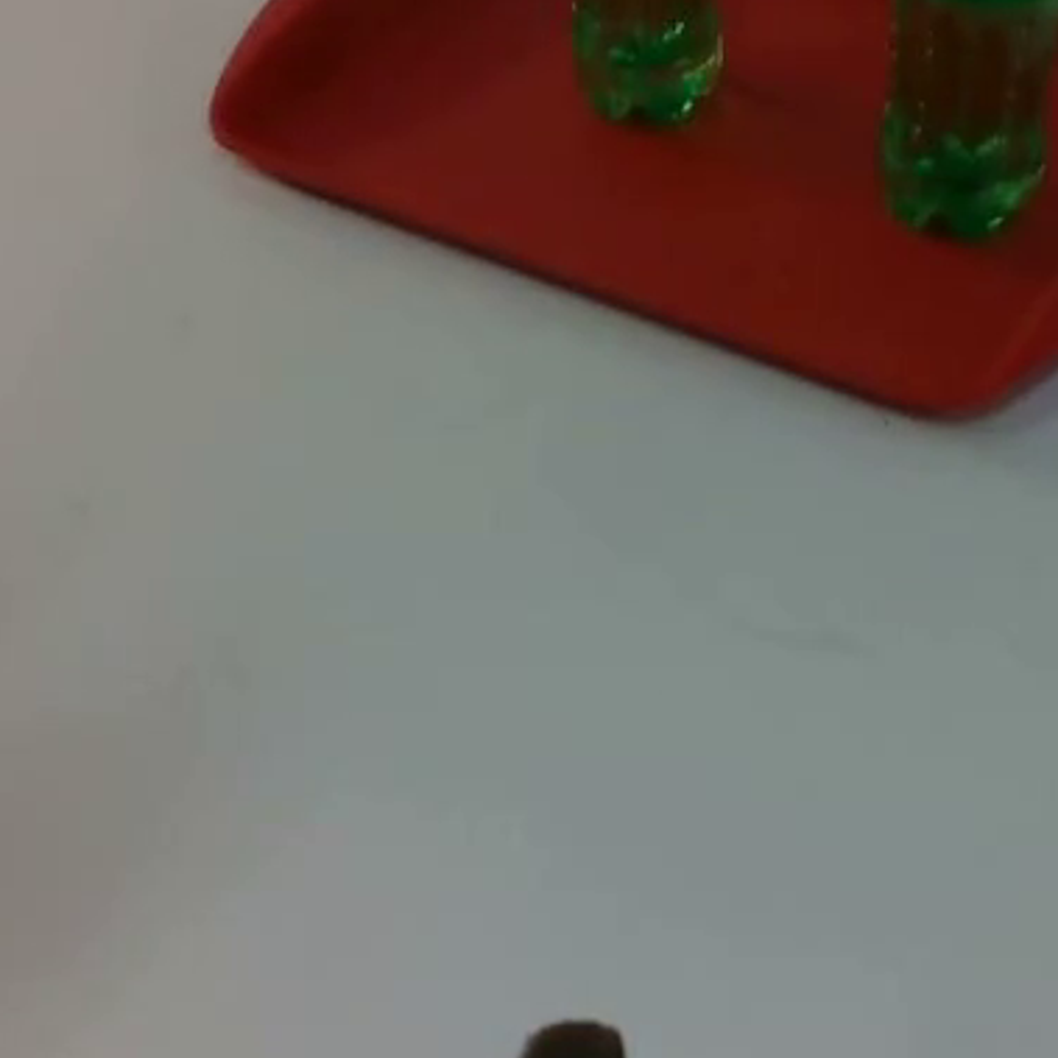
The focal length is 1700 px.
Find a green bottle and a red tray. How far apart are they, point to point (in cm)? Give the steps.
Green bottle: at (975, 15), depth: about 58.0 cm
Red tray: at (400, 85), depth: about 71.5 cm
Gap in the image plane: about 22.0 cm
Depth gap = 71.5 - 58.0 = 13.5 cm
Total distance = sqrt(gap in the image plane^2 + depth gap^2) = sqrt(22.0^2 + 13.5^2) = 25.8 cm
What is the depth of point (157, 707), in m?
0.504
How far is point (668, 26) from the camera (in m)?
0.666
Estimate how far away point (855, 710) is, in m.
0.502
